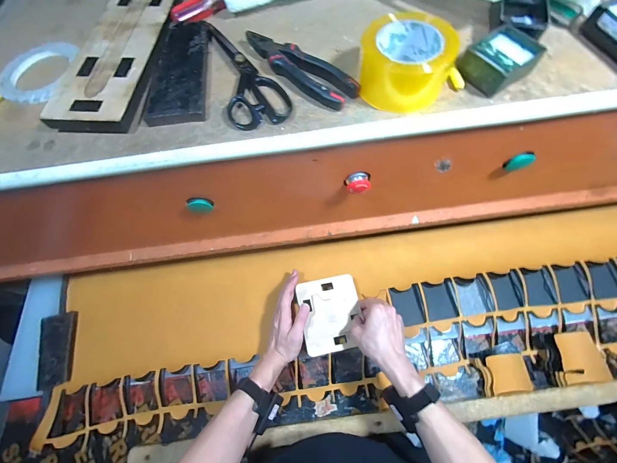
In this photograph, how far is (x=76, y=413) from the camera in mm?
569

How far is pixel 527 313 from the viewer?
571 mm

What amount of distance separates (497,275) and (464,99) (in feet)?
1.390

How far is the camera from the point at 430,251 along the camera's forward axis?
0.621 metres

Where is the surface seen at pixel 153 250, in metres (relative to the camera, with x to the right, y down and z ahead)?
(-0.335, 0.041, 0.587)

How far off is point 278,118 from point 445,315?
52.8cm

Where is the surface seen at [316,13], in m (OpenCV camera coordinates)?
(0.014, -0.358, 0.446)

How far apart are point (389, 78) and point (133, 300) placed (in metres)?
0.702

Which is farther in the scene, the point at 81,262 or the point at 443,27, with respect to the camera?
the point at 81,262

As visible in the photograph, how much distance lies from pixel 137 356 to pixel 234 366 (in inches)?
9.32

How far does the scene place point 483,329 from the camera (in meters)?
0.579

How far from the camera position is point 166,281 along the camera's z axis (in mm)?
668

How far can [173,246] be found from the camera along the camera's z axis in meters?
0.579

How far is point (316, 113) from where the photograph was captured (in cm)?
36.0

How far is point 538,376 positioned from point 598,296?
217 millimetres

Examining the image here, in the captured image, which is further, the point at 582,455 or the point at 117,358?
the point at 582,455

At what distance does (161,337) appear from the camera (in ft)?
2.097

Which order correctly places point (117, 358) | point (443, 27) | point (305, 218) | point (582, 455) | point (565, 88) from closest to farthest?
point (443, 27), point (565, 88), point (305, 218), point (117, 358), point (582, 455)

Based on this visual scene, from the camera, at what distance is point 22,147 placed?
36.2cm

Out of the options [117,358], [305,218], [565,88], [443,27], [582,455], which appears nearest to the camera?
[443,27]

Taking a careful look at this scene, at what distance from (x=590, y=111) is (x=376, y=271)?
0.425 metres

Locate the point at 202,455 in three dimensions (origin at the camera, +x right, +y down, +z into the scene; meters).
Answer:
(-0.149, 0.314, 0.381)
